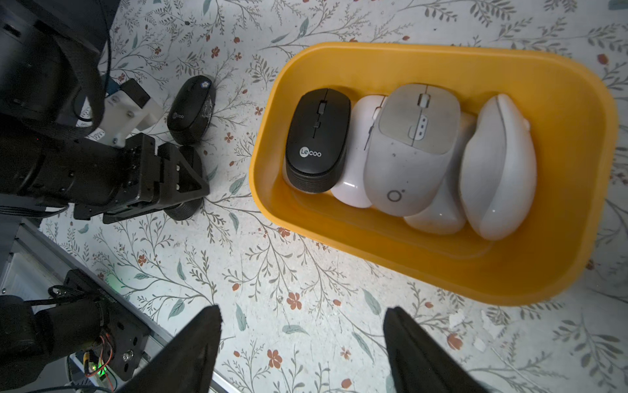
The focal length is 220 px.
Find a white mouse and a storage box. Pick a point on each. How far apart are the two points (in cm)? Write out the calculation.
White mouse: at (498, 169), depth ≈ 15.9 cm
Storage box: at (515, 271), depth ≈ 16.3 cm
Offset in the image plane ≈ 7.2 cm
Depth offset = 16.3 − 15.9 = 0.4 cm
Straight-line distance = √(offset in the image plane² + depth offset²) = √(7.2² + 0.4²) = 7.2 cm
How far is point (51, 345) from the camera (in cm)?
26.6
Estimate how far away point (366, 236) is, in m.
0.230
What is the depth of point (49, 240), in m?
0.410
